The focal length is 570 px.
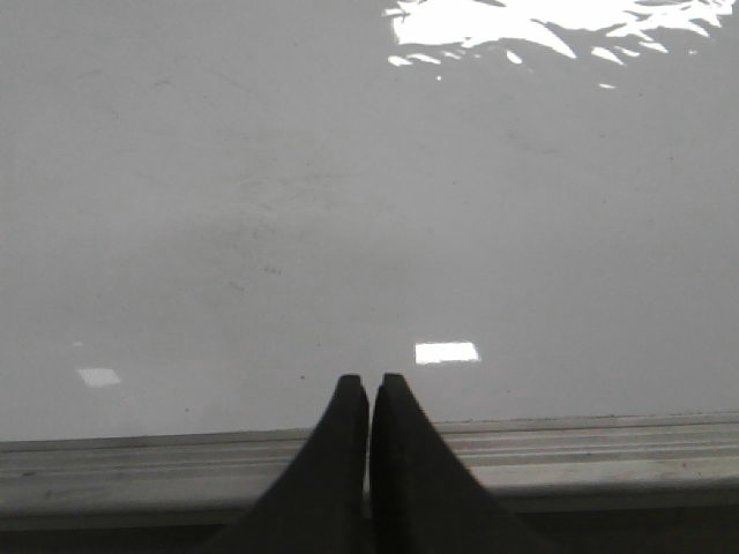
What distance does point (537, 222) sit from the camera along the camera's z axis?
181 mm

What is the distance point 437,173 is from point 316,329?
64mm

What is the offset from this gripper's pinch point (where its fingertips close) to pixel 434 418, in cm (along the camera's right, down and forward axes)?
(2.1, 1.9, 6.3)

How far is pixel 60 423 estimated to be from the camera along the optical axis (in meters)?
0.184

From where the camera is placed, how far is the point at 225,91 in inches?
7.43

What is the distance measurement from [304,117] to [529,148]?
0.074 m

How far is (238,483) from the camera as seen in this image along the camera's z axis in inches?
6.78

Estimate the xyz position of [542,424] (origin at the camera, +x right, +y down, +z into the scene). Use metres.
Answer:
(0.053, 0.053, 0.177)

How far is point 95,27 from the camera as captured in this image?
19.1cm

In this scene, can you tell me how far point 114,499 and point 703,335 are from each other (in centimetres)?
18.5

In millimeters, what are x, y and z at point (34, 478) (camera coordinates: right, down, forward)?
(-103, 69, 176)

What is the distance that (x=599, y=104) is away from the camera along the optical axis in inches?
7.17

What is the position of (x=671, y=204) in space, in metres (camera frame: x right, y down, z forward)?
(0.094, -0.015, 0.179)

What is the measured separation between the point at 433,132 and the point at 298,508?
0.139 meters

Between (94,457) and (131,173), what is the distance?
9.1 centimetres

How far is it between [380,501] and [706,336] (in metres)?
0.133

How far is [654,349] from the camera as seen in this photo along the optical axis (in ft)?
0.583

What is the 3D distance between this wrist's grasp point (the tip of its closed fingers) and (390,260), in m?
0.074

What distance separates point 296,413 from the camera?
0.182 m

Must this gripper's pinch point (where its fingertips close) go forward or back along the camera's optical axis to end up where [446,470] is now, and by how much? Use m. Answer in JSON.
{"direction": "back", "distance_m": 0.037}

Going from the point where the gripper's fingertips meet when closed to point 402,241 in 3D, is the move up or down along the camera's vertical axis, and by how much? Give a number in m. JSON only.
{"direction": "up", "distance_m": 0.037}

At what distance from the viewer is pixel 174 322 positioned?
0.609ft
